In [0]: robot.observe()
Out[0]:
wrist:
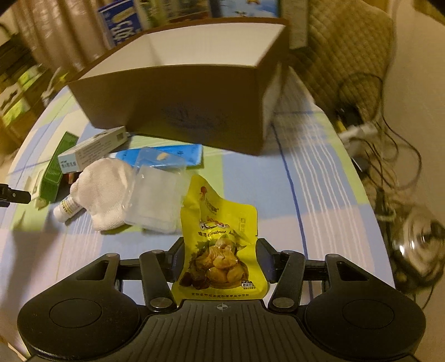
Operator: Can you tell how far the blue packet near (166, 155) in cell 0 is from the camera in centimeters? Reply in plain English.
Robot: 24.9 cm, roughly.
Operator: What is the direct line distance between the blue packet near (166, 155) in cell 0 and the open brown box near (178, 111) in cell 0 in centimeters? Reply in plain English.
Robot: Somewhere around 5.7 cm.
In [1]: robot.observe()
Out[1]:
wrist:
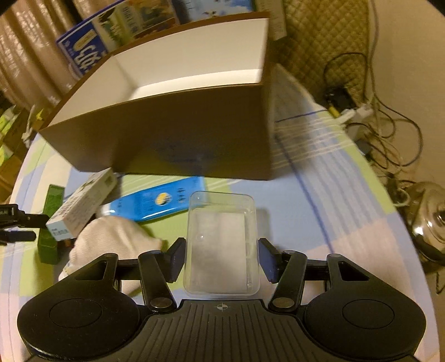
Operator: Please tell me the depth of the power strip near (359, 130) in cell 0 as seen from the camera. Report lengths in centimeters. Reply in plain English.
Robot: Close to 49.2 cm.
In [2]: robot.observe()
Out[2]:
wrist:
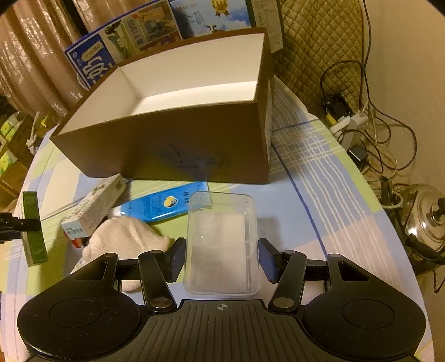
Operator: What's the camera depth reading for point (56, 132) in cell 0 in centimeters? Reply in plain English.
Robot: Maybe 39.2 cm.
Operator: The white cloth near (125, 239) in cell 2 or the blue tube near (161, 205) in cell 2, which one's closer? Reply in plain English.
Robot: The white cloth.
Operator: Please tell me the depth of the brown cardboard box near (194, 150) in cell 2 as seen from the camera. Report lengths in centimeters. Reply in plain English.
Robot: Depth: 21.7 cm.
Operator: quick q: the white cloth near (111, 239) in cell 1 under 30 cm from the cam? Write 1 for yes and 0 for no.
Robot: 1
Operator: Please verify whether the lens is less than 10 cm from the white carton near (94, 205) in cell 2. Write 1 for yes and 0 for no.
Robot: 0
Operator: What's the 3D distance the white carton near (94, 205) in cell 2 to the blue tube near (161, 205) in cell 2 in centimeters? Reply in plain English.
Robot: About 8.8 cm, straight-line.
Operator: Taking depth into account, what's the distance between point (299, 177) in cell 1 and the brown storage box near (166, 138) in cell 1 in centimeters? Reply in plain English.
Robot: My estimate is 14.2 cm.
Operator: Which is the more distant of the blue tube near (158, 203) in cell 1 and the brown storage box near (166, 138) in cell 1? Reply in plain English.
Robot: The blue tube.
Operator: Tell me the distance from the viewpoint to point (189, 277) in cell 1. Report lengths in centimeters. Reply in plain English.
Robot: Estimated at 12.8 cm.
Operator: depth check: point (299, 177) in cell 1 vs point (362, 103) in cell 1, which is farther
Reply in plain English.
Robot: I think point (362, 103) in cell 1.
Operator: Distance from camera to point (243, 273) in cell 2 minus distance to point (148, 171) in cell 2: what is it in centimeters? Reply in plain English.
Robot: Just about -15.1 cm.
